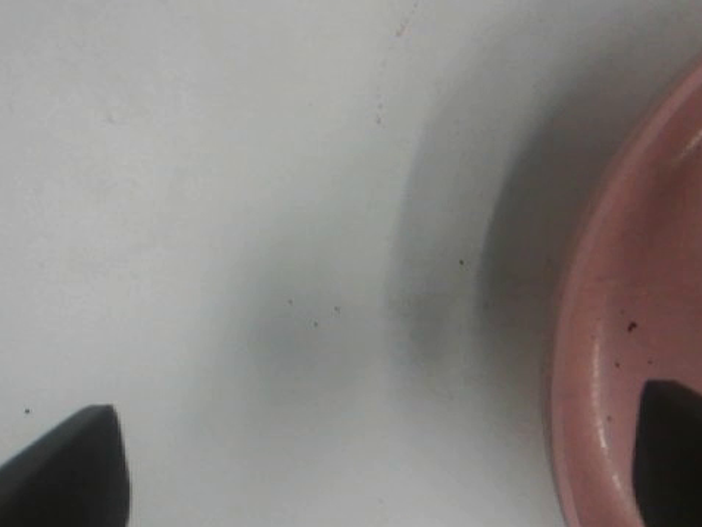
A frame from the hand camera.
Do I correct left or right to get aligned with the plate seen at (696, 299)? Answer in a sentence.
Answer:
I'm going with right.
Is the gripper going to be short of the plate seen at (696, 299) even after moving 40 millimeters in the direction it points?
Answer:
Yes.
